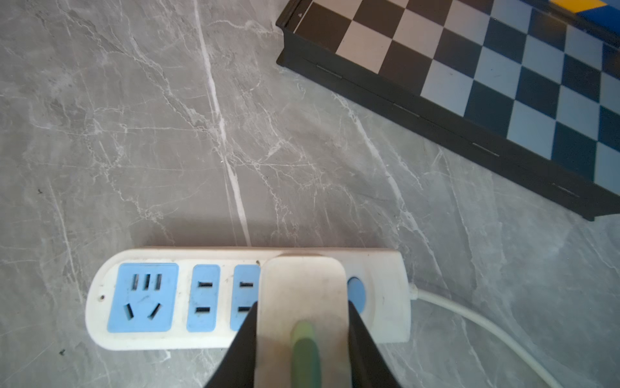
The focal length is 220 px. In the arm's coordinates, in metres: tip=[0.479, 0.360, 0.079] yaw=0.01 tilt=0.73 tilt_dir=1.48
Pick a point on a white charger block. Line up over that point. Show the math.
White charger block: at (302, 282)
Where the gripper would land: (304, 313)
Error right in the picture ≈ -0.003 m
Error up in the picture ≈ 0.015 m
Picture right, in the arm's axes = (cos(yaw), sin(yaw)) = (cos(0.01), sin(0.01)) = (1.000, 0.010)
Picture up, in the arm's axes = (-sin(yaw), cos(yaw)) = (-0.010, 1.000)
Move = error right * picture right + error up * picture up = -0.003 * (1.000, 0.010) + 0.015 * (-0.010, 1.000) = (-0.003, 0.015) m
Target = tip + move = (0.479, 0.360) + (-0.003, 0.015) = (0.476, 0.375) m
Distance to move = sqrt((-0.003)^2 + 0.015^2) = 0.015 m
Already lined up (within 0.02 m)? 0.015 < 0.02, so yes
